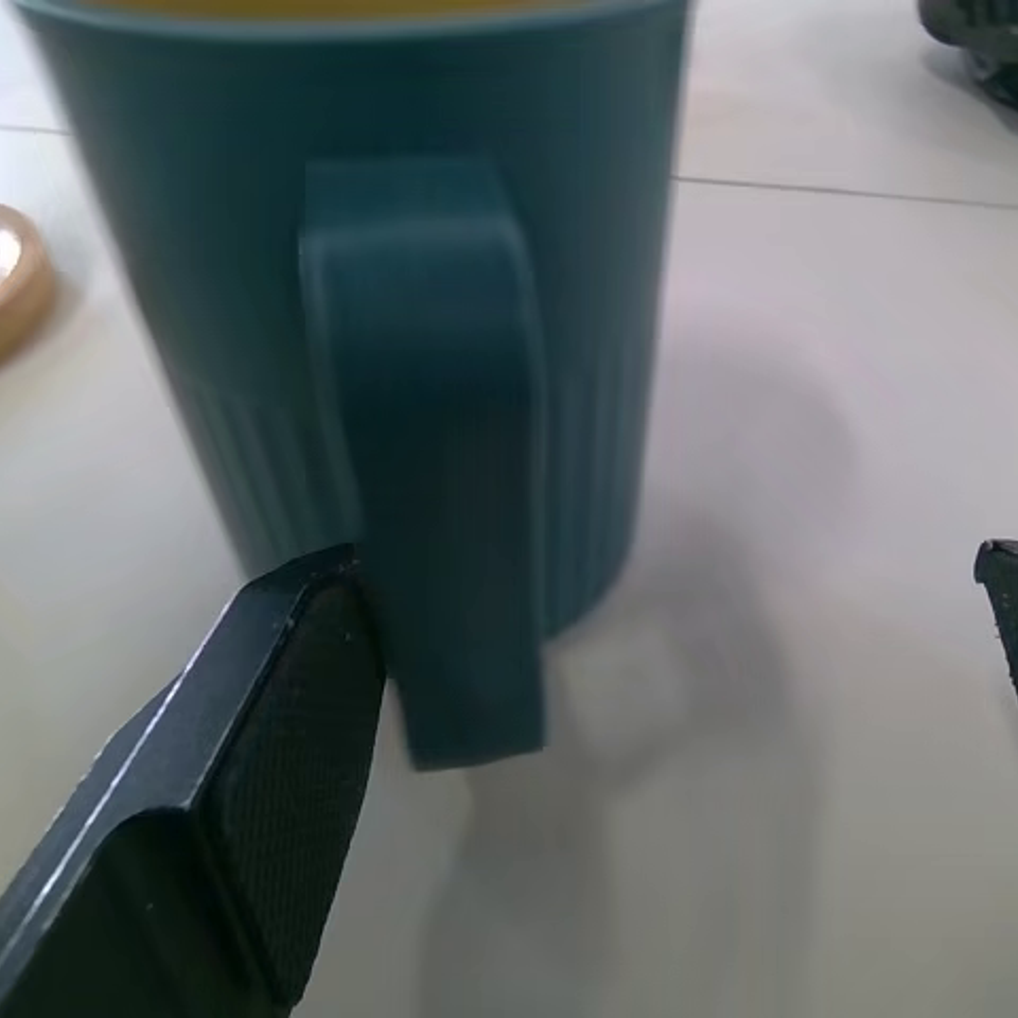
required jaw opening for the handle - 16 mm
